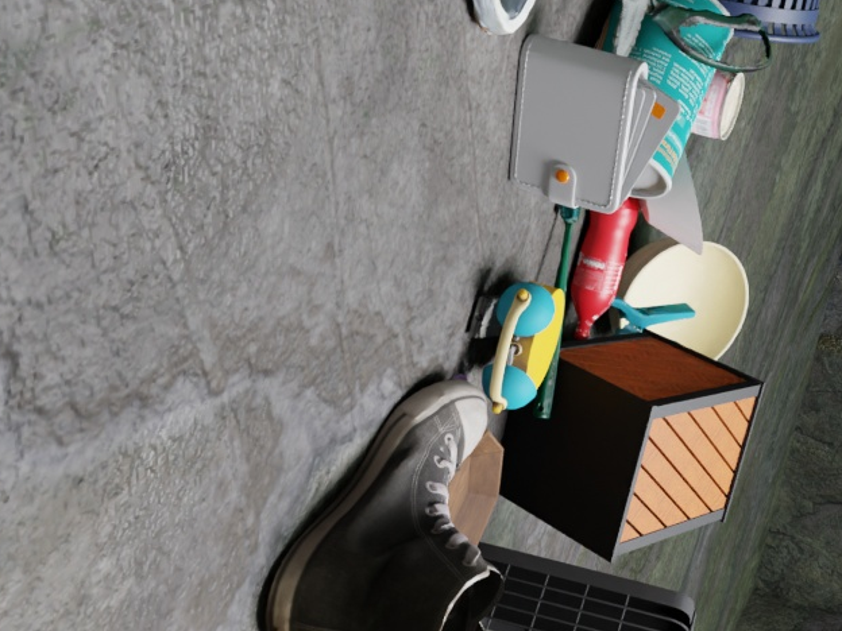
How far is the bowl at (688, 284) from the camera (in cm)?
126.3
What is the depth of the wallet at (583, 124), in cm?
87.6
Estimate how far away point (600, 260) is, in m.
1.096
